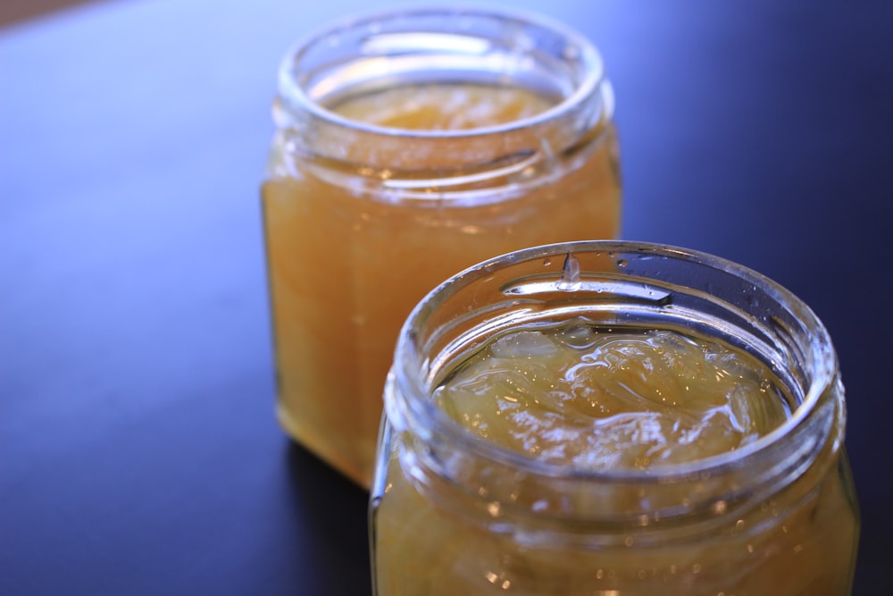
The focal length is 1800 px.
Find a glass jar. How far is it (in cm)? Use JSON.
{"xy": [416, 190], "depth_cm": 31.9}
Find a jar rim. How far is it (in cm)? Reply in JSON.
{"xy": [628, 476], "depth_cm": 22.6}
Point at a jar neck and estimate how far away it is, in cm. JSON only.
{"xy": [613, 492], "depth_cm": 22.8}
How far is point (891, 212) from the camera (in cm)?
43.5
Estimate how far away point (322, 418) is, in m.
0.356
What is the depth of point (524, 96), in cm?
37.1
